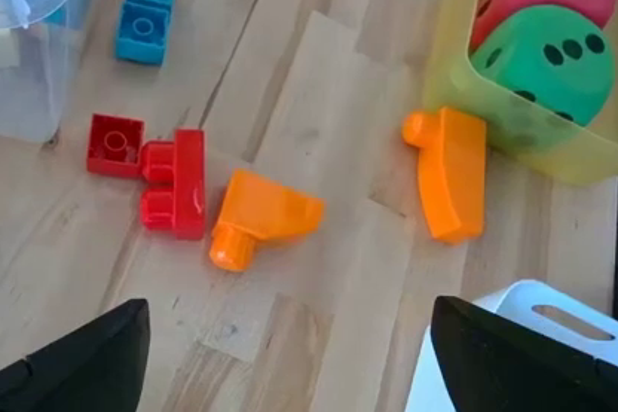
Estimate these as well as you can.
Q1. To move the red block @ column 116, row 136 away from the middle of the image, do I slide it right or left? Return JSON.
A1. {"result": "left"}

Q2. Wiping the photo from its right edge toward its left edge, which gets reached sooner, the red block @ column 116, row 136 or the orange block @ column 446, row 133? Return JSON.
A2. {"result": "the orange block"}

